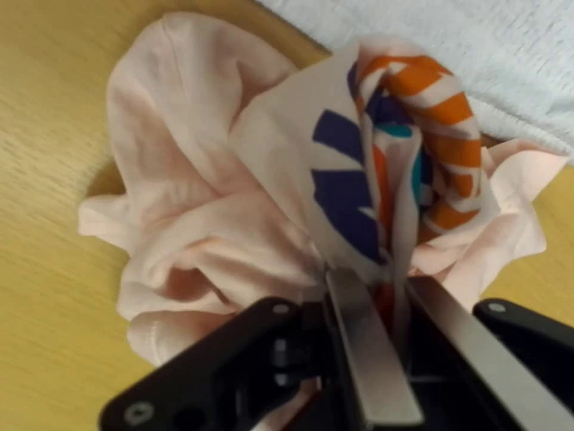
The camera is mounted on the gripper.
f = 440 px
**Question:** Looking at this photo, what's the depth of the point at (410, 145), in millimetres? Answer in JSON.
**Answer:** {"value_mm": 140}

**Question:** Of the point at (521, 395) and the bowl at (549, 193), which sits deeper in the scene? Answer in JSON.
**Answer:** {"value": null}

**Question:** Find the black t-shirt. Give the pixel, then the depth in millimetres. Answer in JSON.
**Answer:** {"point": null, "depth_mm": null}

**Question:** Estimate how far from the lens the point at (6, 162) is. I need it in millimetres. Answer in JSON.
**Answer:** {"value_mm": 212}

